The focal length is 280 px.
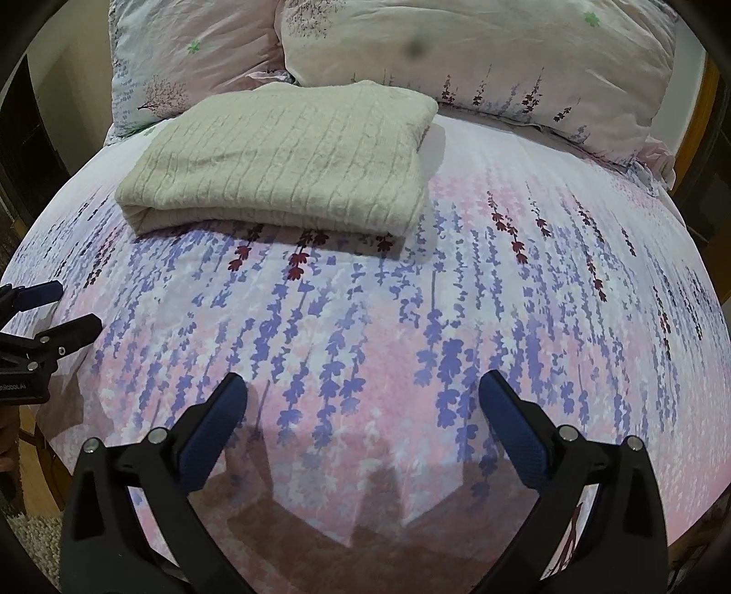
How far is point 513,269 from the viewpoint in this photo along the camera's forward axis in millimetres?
148

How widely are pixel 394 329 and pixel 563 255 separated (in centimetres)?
13.4

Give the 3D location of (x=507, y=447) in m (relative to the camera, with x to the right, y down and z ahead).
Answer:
(0.051, 0.052, 0.080)

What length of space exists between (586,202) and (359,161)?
0.742ft

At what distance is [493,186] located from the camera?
0.192 meters

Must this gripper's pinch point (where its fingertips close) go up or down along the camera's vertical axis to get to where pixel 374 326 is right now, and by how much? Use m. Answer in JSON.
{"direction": "up", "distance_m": 0.025}

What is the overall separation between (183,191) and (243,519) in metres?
0.176

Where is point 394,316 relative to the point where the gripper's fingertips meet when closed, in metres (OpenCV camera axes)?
(0.013, -0.029, 0.002)

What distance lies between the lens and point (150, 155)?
13.9 centimetres

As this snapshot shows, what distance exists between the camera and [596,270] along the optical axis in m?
0.150

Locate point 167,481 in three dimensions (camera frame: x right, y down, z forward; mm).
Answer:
(-48, 44, 45)

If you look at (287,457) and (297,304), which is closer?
(287,457)

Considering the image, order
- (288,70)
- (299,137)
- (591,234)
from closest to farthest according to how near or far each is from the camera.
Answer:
(299,137) < (591,234) < (288,70)

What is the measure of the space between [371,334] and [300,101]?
177 mm

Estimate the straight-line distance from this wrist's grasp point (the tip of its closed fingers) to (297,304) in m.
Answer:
0.048

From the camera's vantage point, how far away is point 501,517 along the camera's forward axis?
0.080 m

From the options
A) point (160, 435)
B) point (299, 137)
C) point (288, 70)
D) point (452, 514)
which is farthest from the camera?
point (288, 70)

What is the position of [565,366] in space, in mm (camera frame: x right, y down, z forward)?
(105, 34, 115)

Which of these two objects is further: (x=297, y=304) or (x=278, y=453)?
(x=297, y=304)

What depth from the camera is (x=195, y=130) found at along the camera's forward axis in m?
0.149

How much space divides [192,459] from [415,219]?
0.133 meters

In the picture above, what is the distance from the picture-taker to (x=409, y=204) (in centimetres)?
12.9

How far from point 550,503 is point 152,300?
0.199 metres

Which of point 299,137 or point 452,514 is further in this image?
point 299,137

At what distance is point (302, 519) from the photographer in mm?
83

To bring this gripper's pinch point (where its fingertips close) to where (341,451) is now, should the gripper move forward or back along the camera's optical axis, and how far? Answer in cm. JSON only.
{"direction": "back", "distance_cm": 3.0}

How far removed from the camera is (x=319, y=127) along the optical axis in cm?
14.8
